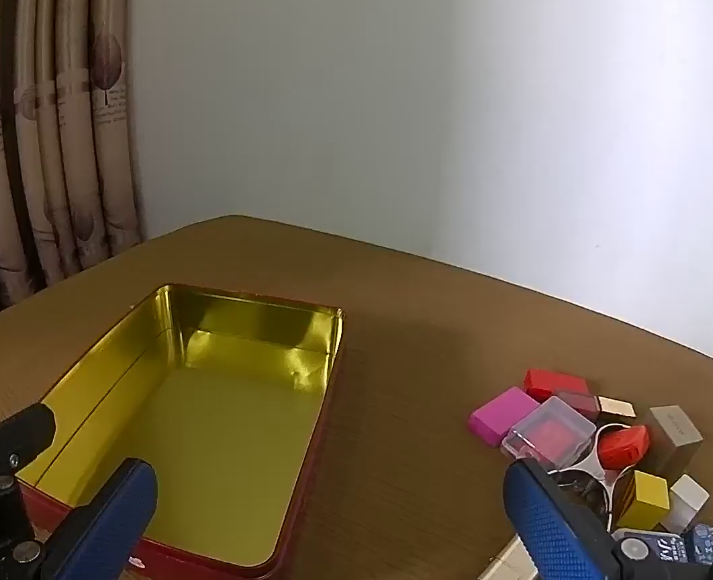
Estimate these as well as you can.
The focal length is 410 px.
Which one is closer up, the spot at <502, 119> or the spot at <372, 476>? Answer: Going with the spot at <372, 476>.
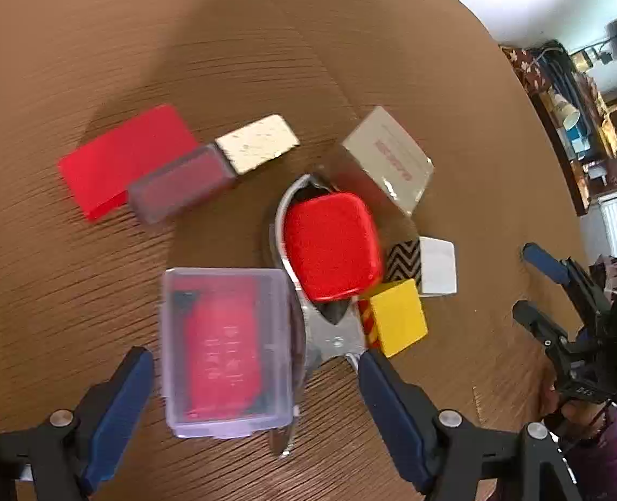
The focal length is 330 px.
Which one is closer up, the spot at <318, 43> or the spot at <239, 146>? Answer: Going with the spot at <239, 146>.
